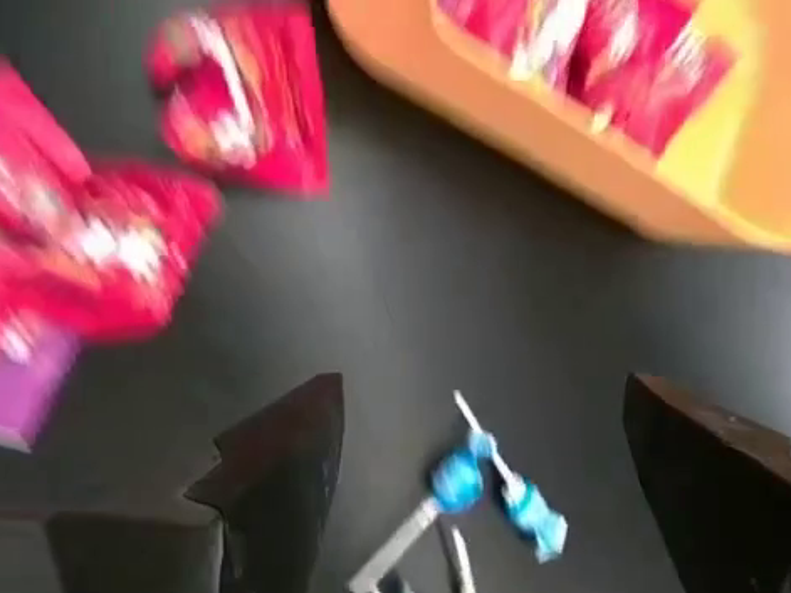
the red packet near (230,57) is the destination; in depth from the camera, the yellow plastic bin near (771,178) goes closer
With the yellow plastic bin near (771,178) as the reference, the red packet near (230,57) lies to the left in the picture.
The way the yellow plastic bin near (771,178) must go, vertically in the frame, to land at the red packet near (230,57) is up.
